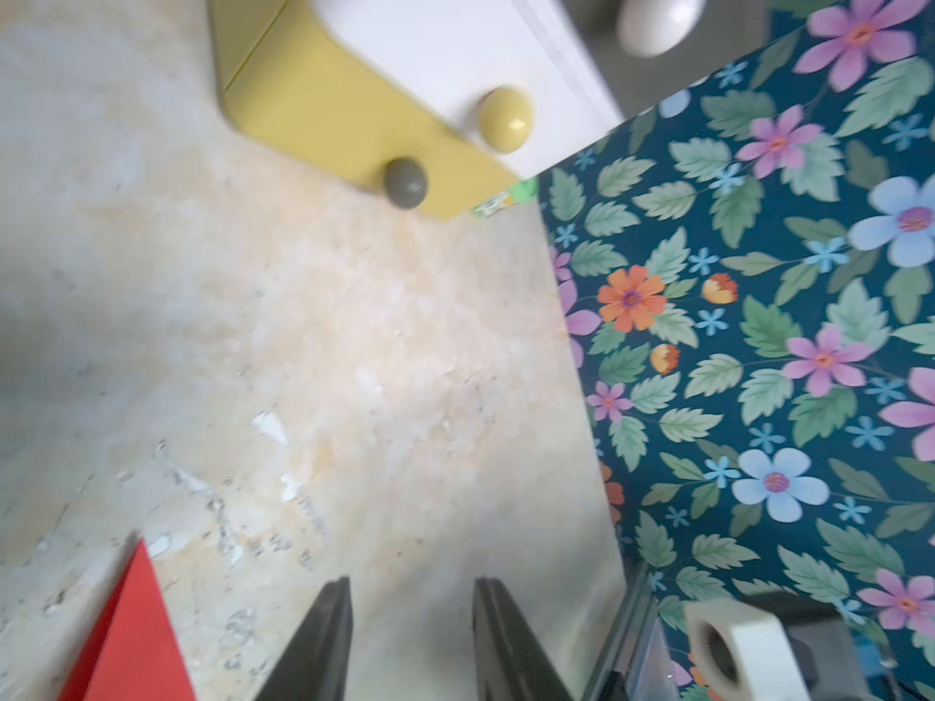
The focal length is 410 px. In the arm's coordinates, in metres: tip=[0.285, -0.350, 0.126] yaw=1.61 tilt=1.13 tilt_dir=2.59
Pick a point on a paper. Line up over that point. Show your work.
Paper: at (132, 653)
Where the gripper would land: (208, 575)
Offset right in the picture ≈ -0.022 m
Offset up in the picture ≈ -0.022 m
Picture right, in the arm's axes = (cos(yaw), sin(yaw)) = (cos(1.61), sin(1.61)) = (-0.039, 0.999)
Picture up, in the arm's axes = (-sin(yaw), cos(yaw)) = (-0.999, -0.039)
Move = offset right × picture right + offset up × picture up = -0.022 × (-0.039, 0.999) + (-0.022) × (-0.999, -0.039) = (0.023, -0.021) m
New position = tip + move = (0.285, -0.350) + (0.023, -0.021) = (0.308, -0.371) m
Distance to move = √(0.023² + (-0.021)²) = 0.031 m
Lined up before the move (within 0.02 m)? 0.031 ≥ 0.02, so no
